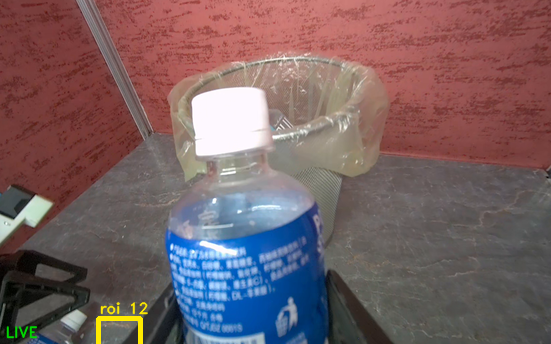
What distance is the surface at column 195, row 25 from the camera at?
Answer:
56.2 centimetres
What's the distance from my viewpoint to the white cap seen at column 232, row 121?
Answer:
7.8 centimetres
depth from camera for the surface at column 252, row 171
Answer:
8.4 centimetres
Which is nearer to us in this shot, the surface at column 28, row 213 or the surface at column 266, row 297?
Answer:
The surface at column 266, row 297
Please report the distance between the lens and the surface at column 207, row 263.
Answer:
6.6 centimetres
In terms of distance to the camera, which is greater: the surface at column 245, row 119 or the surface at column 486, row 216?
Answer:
The surface at column 486, row 216
